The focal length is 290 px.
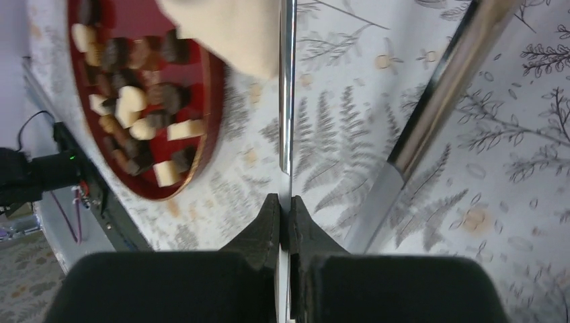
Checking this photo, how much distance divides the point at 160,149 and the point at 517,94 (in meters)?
0.341

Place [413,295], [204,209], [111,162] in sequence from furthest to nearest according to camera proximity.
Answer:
[111,162], [204,209], [413,295]

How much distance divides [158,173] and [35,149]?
0.627m

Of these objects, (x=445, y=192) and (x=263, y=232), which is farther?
(x=445, y=192)

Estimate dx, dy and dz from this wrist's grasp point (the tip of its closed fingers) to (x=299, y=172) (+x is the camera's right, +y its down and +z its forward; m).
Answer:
(0.010, -0.012, 0.088)

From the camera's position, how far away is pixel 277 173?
0.827 feet

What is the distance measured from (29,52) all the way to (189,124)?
62.5 cm

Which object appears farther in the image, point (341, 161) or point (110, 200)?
point (110, 200)

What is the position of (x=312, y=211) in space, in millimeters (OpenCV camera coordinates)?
(20, 38, 238)

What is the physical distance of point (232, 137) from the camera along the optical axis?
0.275m

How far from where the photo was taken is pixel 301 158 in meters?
0.232

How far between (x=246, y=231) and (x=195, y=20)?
17.8 cm

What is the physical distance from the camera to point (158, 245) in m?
0.427

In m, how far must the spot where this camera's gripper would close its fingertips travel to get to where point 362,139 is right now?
0.079

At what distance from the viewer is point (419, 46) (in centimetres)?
16.4

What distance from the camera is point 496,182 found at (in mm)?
156

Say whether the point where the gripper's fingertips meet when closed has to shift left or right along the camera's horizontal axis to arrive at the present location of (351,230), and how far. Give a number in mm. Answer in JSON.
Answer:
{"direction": "right", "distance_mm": 48}

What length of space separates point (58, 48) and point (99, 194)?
0.843 ft

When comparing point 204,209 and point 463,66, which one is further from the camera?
point 204,209

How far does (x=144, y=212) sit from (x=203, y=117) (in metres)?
0.225

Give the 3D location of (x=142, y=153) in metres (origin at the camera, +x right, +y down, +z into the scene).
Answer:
(-0.180, -0.015, 0.359)

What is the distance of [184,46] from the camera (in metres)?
0.272

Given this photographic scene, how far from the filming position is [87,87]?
1.334ft

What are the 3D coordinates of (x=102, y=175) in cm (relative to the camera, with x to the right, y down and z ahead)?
(-32.2, 1.9, 50.1)

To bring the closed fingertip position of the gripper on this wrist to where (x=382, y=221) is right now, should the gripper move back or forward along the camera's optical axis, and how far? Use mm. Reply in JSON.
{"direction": "forward", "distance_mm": 49}

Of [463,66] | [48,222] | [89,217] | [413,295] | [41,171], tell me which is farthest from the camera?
[48,222]

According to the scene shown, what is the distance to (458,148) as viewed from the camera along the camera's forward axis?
0.538 ft
